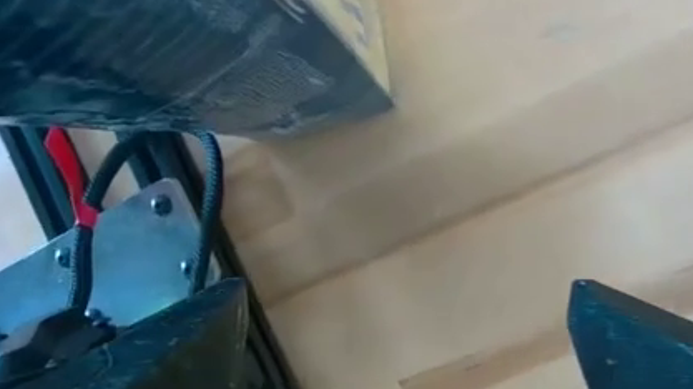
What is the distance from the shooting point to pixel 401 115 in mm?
235

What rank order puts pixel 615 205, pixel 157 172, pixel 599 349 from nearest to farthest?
pixel 599 349, pixel 615 205, pixel 157 172

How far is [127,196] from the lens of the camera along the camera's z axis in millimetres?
256

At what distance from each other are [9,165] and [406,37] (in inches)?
8.32

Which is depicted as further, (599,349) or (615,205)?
(615,205)

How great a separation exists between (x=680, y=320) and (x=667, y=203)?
0.498 ft

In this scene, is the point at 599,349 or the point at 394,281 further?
the point at 394,281

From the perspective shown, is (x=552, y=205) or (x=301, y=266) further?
(x=301, y=266)

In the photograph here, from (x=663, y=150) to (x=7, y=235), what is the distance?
315 mm

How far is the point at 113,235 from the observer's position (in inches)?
9.62

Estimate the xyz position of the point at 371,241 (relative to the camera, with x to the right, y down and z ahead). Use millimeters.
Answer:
(11, 21, 241)

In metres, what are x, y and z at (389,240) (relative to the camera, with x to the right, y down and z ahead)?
(0.019, 0.020, 0.239)

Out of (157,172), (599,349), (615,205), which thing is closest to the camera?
(599,349)

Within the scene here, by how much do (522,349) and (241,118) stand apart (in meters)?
0.153

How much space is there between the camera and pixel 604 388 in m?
0.092

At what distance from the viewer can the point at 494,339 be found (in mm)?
232

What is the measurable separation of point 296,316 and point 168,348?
18.0cm

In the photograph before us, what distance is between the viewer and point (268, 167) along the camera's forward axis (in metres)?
0.250

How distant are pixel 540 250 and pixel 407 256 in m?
0.057

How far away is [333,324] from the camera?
0.247 metres

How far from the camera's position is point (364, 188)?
0.788ft

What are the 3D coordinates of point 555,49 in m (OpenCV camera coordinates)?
(0.086, -0.060, 0.219)

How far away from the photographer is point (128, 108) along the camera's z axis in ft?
0.407
